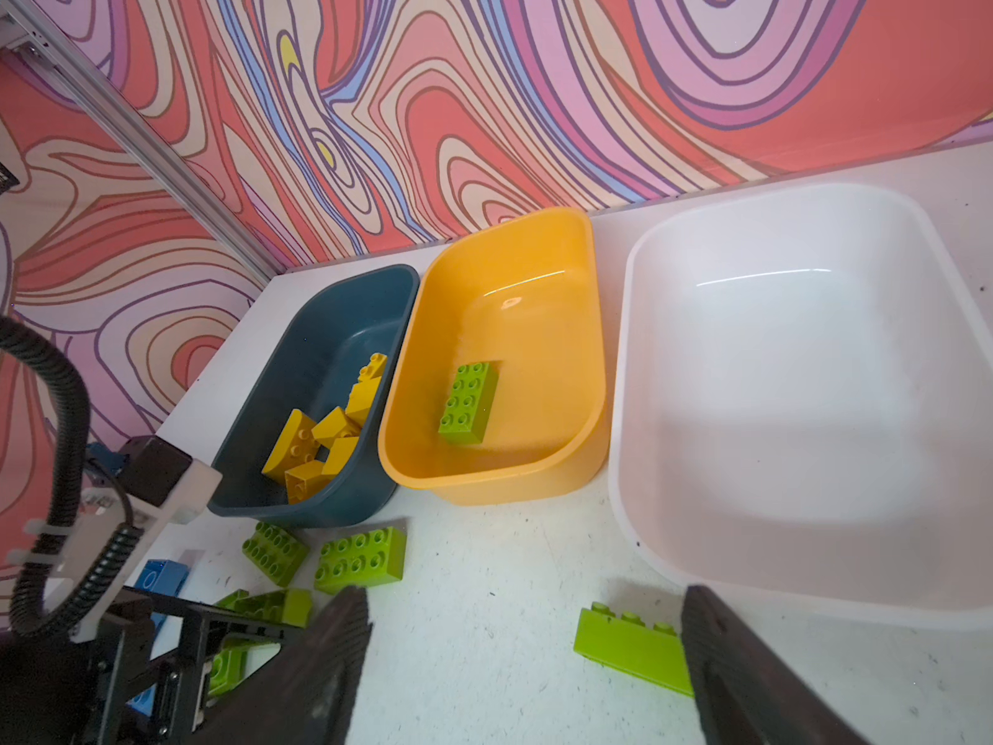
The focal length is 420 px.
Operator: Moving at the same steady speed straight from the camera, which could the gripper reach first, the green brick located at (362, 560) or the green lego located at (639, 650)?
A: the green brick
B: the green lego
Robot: B
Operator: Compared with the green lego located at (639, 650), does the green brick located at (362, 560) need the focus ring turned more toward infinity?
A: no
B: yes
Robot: B
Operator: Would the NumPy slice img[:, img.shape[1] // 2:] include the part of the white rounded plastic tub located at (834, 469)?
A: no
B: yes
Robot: B
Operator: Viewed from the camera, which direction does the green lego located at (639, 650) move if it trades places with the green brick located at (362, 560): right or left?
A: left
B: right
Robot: A
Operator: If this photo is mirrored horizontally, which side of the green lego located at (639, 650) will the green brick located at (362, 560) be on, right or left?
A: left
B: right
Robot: B
